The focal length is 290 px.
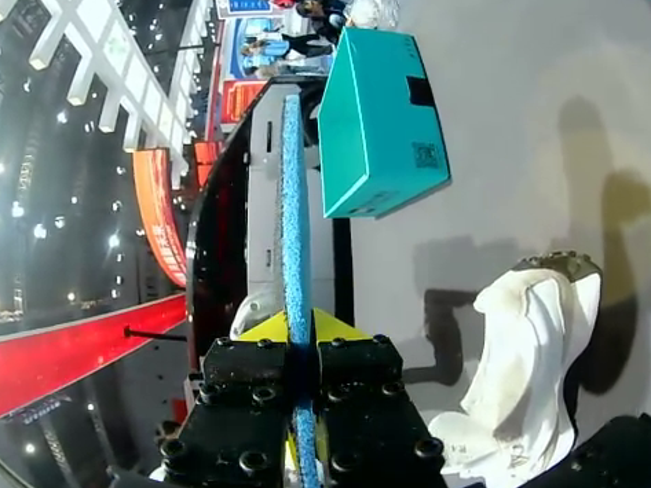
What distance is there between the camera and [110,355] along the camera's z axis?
506.0 centimetres

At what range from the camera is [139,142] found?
6178 millimetres

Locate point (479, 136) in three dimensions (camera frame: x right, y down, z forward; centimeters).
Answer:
(21.1, -13.6, 33.6)

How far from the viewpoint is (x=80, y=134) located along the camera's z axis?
4349mm

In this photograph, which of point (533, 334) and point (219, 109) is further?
point (219, 109)

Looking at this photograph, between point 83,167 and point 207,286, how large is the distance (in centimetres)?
502.7

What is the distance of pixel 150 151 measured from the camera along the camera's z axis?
19.841ft

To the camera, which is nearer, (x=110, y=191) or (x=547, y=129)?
(x=547, y=129)

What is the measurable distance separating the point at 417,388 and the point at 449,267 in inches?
11.05

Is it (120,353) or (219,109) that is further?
(219,109)

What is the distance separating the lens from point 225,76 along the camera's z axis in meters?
6.51

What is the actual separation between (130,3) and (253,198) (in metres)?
7.39

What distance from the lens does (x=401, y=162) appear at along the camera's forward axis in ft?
1.33

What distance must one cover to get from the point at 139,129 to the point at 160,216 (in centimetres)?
241.0

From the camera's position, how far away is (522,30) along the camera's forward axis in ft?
0.67

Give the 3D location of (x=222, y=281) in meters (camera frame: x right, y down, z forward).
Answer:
(-0.955, 0.364, 2.606)

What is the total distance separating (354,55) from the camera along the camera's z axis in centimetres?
40.7

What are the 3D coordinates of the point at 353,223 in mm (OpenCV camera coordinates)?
(95, -70, 1002)

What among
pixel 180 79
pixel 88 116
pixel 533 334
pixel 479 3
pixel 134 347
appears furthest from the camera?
pixel 180 79

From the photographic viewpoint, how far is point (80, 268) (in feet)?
15.35

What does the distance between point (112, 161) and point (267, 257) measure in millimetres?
5682

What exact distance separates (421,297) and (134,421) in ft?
27.24

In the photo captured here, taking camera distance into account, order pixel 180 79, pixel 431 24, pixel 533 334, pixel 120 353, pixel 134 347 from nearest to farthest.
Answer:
1. pixel 533 334
2. pixel 431 24
3. pixel 120 353
4. pixel 134 347
5. pixel 180 79
